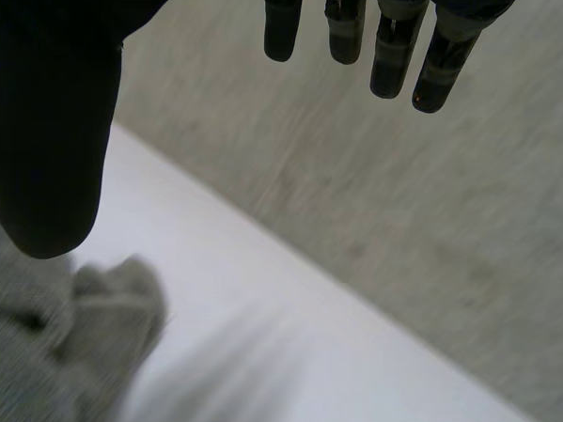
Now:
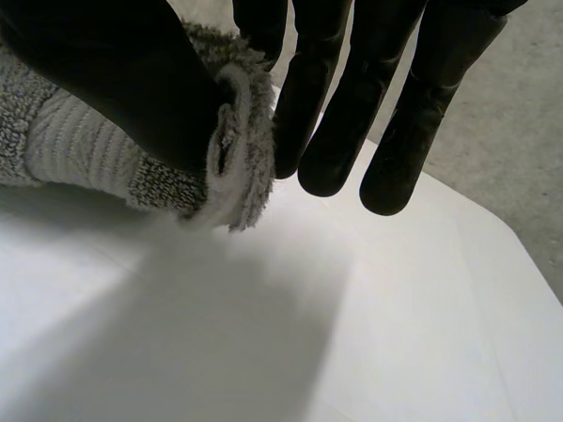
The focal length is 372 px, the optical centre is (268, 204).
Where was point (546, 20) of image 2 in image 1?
out of view
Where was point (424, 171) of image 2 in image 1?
[476, 379]
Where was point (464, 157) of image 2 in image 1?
[519, 373]
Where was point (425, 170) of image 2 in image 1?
[477, 378]
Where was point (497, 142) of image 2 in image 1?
[555, 365]
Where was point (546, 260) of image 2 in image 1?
out of view
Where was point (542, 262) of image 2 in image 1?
out of view
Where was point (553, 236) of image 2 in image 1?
out of view
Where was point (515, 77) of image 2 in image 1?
out of view
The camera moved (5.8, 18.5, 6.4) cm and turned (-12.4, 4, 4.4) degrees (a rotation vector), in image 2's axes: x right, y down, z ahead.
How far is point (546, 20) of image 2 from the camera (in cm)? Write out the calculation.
Match in image 1: out of view, so can't triangulate
Depth by eye ≈ 50.7 cm
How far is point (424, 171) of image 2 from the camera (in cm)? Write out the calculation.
Match in image 1: (476, 379)
Lens distortion: small
With the camera's turn undone = (476, 379) rotated by (12.4, -4, -4.4) degrees = (439, 271)
Shift in y = 271 - 171 = 100 px
Pixels from centre = 271 - 204 = 67 px
Depth = (focal length × move down - pixels from centre × move ahead) / shift = (372 × 18.5 - 67 × 6.4) / 100 = (6882 - 428.8) / 100 = 6453.2 / 100 = 64.5 cm
